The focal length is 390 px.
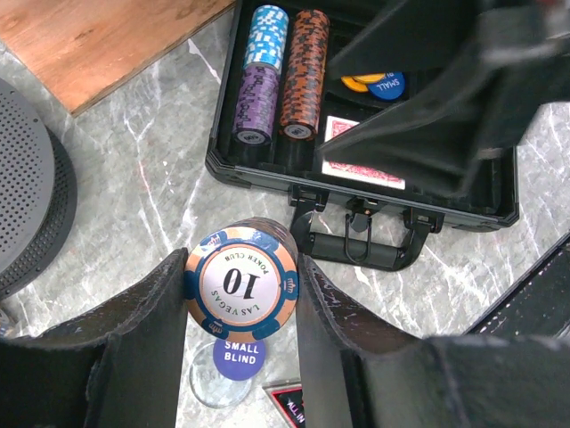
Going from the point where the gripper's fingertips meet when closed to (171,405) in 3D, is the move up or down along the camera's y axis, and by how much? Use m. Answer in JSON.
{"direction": "down", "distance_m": 0.031}

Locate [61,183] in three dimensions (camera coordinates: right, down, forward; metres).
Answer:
(-0.203, -0.028, 0.335)

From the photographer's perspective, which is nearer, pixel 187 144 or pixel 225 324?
pixel 225 324

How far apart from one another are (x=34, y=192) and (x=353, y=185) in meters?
0.275

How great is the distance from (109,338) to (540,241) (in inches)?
20.44

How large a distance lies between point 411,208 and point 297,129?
0.447 ft

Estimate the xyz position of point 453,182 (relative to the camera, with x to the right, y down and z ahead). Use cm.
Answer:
(8.8, -1.7, 20.7)

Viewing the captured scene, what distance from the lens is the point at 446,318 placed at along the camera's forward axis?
16.34 inches

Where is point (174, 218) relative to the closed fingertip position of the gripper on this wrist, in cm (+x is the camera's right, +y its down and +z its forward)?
(-9.3, -1.4, 22.0)

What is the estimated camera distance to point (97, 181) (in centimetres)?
35.9

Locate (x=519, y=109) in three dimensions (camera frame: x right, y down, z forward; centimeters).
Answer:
(9.6, -4.3, 16.2)

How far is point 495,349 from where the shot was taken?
0.113 feet

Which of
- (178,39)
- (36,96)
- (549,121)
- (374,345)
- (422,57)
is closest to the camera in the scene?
(374,345)

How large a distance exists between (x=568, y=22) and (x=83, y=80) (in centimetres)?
37.9

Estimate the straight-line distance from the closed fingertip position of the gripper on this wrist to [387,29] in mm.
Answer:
163

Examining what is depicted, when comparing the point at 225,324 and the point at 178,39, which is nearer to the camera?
the point at 225,324

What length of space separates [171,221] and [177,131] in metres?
0.094

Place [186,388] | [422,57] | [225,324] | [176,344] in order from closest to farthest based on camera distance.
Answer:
1. [176,344]
2. [225,324]
3. [422,57]
4. [186,388]

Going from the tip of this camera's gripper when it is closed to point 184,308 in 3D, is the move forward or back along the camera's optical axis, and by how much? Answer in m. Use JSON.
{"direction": "back", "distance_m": 0.038}

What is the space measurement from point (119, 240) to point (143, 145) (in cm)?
9.7

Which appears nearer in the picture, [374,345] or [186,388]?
[374,345]

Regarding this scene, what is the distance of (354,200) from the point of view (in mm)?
378

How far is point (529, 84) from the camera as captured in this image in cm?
14.6

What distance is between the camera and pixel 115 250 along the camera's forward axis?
0.349 m

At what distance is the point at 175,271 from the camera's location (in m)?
0.116

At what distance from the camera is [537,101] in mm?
162

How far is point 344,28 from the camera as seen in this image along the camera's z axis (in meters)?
0.434
